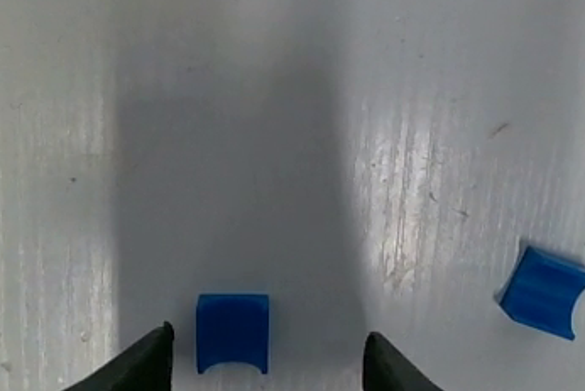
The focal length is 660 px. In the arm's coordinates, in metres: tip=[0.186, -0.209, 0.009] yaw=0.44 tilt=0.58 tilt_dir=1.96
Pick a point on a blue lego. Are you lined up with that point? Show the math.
Blue lego: pixel (234, 330)
Spot straight below the gripper: (265, 338)
Offset right in the image ≈ -0.007 m
Offset up in the image ≈ 0.002 m
Image right, in the arm's axes = (cos(yaw), sin(yaw)) = (cos(0.44), sin(0.44)) = (0.905, 0.426)
Image up, in the arm's axes = (-sin(yaw), cos(yaw)) = (-0.426, 0.905)
Move = offset right × image right + offset up × image up = -0.007 × (0.905, 0.426) + 0.002 × (-0.426, 0.905) = (-0.007, -0.001) m
New position = tip + move = (0.186, -0.209) + (-0.007, -0.001) = (0.179, -0.210) m
Length of the move = √((-0.007)² + (-0.001)²) = 0.007 m
Lined up (within 0.02 m)? 0.007 < 0.02, so yes
